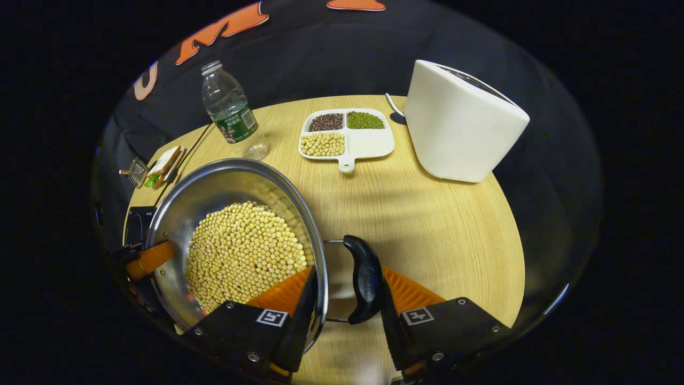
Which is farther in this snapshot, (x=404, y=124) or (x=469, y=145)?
(x=404, y=124)

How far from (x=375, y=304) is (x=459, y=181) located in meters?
0.243

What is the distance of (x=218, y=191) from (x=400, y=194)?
24.8 centimetres

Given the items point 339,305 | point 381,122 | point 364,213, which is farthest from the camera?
point 381,122

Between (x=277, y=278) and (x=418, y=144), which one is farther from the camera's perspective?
(x=418, y=144)

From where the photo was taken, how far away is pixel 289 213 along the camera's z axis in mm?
173

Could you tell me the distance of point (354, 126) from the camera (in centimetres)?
28.4

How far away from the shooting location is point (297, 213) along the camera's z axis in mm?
142

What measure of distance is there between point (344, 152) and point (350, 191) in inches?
2.74

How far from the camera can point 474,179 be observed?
0.205 metres

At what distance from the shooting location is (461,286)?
0.146 meters

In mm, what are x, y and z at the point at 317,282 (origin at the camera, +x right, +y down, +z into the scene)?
(-20, 75, 116)

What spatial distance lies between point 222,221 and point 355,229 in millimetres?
184

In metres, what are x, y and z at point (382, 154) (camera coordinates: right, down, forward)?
(0.059, -0.071, 0.240)

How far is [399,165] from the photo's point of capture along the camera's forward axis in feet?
0.813

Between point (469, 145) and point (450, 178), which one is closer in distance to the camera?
point (469, 145)

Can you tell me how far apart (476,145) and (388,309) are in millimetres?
211

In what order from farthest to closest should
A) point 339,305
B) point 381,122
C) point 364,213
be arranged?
point 381,122 > point 364,213 > point 339,305

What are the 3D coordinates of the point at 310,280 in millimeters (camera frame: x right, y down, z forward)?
(-24, 70, 111)

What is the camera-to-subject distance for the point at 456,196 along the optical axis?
0.707 feet

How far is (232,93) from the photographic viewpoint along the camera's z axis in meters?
0.154

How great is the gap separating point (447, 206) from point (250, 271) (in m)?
0.269

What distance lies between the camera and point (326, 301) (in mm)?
92
